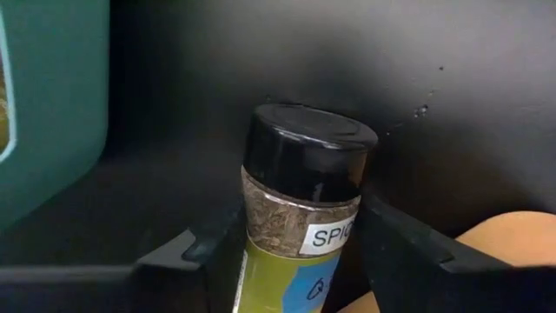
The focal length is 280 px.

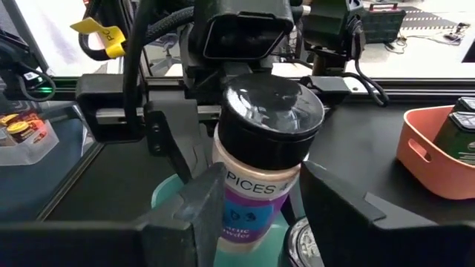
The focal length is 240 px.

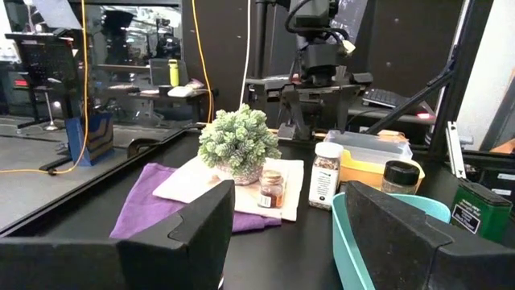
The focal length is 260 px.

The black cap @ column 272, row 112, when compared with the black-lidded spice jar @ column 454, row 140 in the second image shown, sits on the left.
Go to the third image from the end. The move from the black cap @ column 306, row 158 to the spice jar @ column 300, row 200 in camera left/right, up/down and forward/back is 0.1cm left, 1.2cm down and 0.3cm forward.
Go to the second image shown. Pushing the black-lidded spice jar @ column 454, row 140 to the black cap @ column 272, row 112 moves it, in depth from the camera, closer
